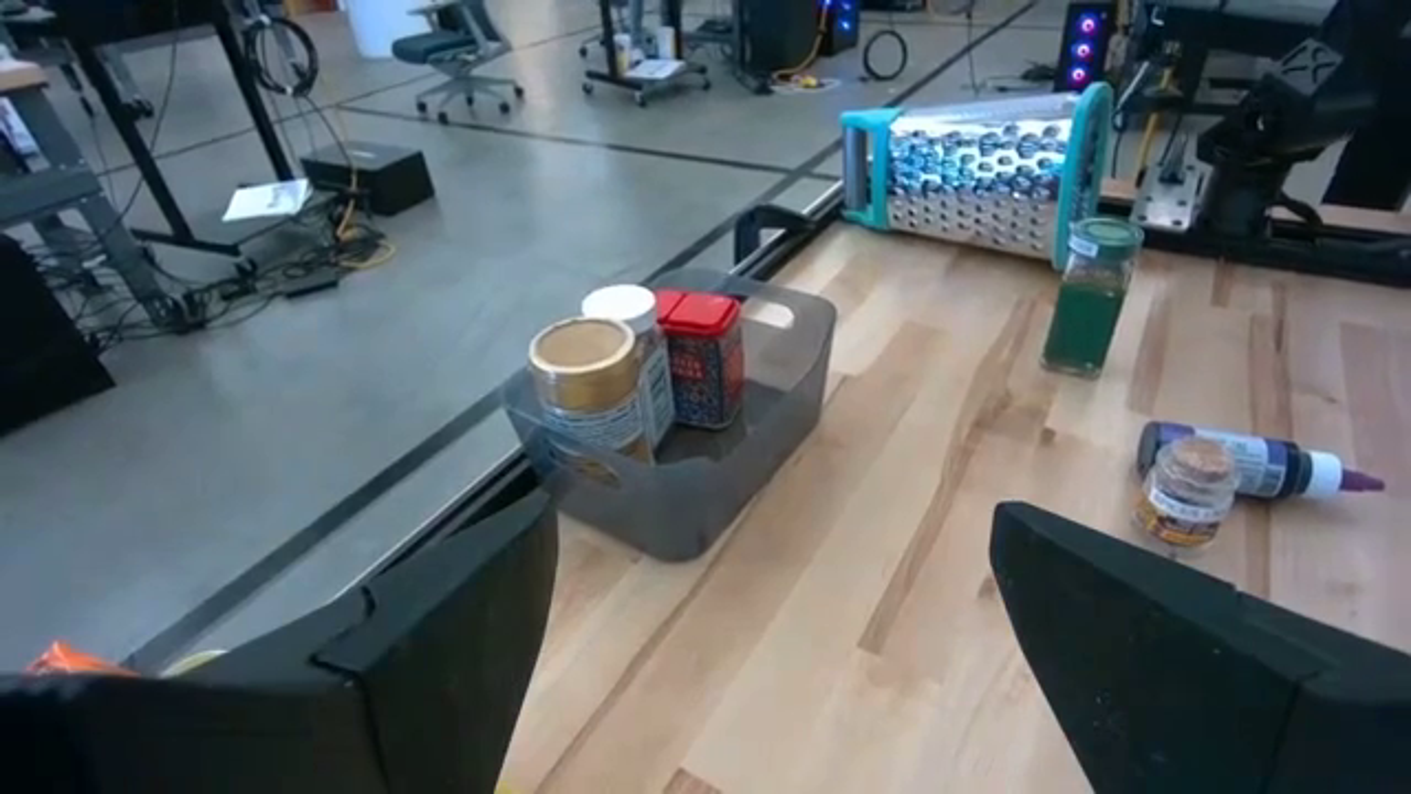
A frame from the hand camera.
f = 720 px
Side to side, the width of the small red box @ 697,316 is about 1.7 inches.
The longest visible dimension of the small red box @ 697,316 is 3.1 inches.
